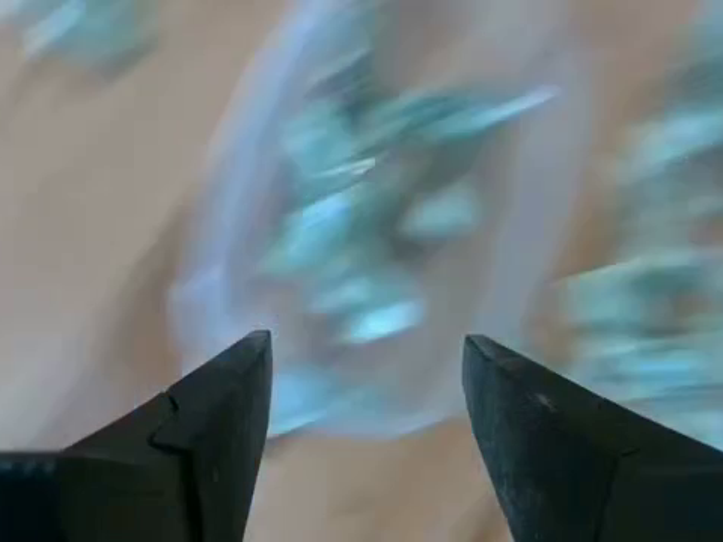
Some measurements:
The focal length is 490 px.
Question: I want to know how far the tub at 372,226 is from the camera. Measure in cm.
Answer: 19 cm.

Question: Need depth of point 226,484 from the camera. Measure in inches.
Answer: 3 in.

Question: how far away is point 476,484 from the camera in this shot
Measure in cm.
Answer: 21 cm.

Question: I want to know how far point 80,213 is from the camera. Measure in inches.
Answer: 7 in.

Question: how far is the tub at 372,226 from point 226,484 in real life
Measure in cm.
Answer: 13 cm.

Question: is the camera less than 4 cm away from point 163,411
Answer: No.

